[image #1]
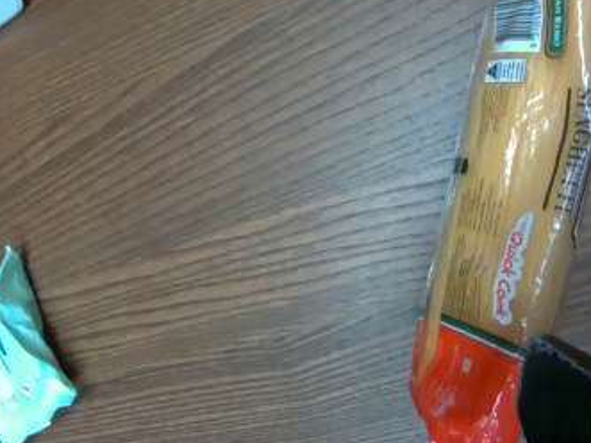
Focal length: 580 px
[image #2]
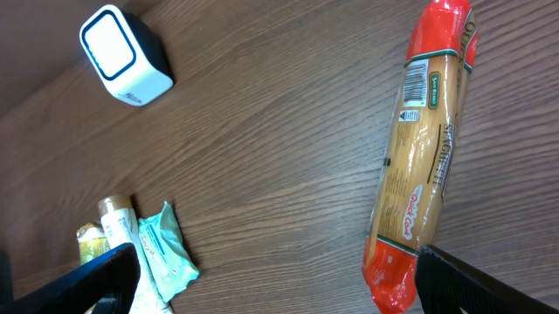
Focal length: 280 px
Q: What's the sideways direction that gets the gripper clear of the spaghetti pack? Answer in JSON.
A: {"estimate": "left"}
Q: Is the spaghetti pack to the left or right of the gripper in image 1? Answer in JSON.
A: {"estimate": "right"}
